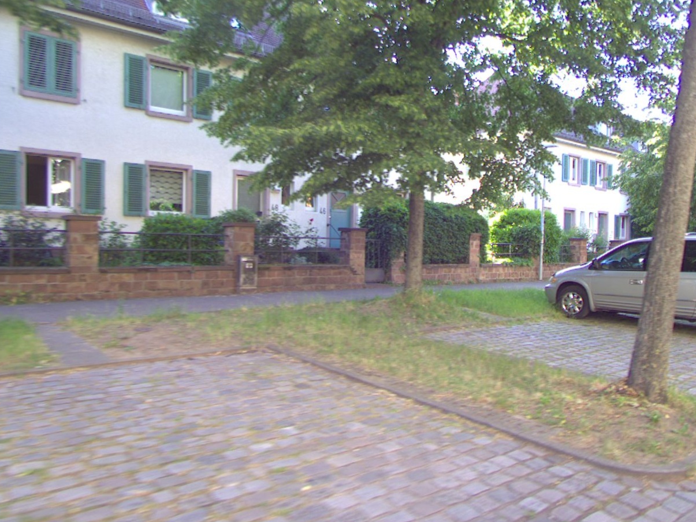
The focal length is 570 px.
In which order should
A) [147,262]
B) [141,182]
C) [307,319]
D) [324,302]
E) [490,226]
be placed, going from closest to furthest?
[307,319]
[324,302]
[147,262]
[141,182]
[490,226]

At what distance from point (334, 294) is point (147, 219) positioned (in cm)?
459

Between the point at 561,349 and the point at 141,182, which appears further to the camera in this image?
the point at 141,182

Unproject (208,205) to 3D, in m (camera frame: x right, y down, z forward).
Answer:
(-4.01, -1.56, 16.67)

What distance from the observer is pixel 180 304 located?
944 centimetres

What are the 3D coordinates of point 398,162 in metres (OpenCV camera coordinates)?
(0.77, -1.42, 8.56)

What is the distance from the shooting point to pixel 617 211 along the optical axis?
32.1 metres

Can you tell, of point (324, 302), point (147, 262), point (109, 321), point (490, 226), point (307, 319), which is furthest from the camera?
point (490, 226)

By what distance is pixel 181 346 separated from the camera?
279 inches

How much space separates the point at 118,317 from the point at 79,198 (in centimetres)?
738

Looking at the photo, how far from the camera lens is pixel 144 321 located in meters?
8.37

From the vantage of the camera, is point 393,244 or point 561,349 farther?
point 393,244

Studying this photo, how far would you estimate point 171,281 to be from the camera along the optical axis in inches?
473

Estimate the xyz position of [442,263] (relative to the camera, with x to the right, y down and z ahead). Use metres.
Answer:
(2.83, 0.08, 17.08)

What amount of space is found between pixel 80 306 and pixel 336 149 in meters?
5.11

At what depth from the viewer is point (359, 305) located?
35.2 feet

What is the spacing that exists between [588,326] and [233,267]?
7461 millimetres

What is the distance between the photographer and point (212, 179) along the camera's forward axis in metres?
16.8

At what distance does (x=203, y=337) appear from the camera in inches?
299

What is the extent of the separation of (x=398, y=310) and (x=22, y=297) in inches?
261

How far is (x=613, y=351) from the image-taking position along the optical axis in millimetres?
8042

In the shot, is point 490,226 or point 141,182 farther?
point 490,226

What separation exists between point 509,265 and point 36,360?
15.8 m
